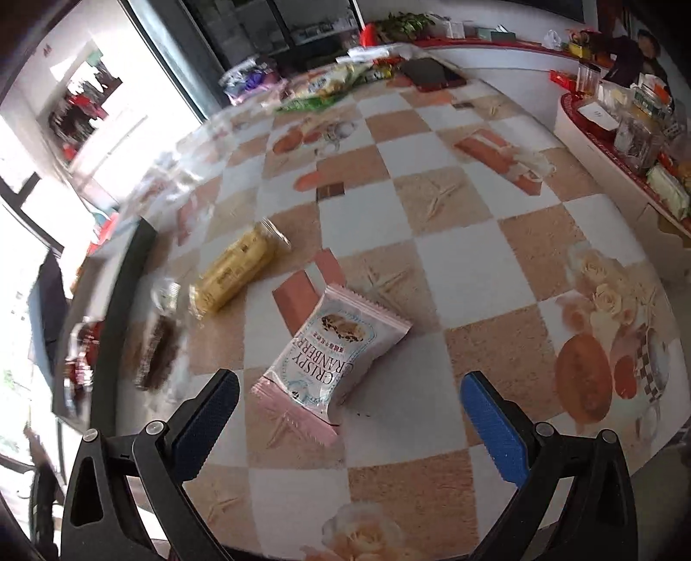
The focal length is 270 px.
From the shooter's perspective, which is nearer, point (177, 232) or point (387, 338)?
point (387, 338)

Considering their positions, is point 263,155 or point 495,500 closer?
point 495,500

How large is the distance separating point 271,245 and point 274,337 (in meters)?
0.07

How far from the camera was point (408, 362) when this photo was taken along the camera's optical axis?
5.14 inches

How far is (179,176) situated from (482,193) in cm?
43.6

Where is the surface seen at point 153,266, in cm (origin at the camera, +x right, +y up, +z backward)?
(-22.4, 3.2, -24.6)

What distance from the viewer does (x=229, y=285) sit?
6.89 inches

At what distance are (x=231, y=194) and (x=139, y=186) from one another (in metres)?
0.42

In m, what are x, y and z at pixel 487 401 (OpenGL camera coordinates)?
(0.049, -0.038, -0.079)

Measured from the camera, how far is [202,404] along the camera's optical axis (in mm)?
76

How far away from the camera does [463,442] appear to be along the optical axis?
0.342 ft

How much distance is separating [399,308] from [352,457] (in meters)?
0.08

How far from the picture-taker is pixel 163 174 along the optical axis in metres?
0.39

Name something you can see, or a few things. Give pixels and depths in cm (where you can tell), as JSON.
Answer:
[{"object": "clear wrapper", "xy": [156, 354]}, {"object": "checked orange-and-white tablecloth", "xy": [497, 268], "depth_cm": 13.7}]

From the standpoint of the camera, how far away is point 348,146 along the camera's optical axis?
23.0 cm

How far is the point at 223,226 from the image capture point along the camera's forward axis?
228 millimetres

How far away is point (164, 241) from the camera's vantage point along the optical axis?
26.1 centimetres

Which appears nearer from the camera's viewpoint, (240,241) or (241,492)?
(241,492)
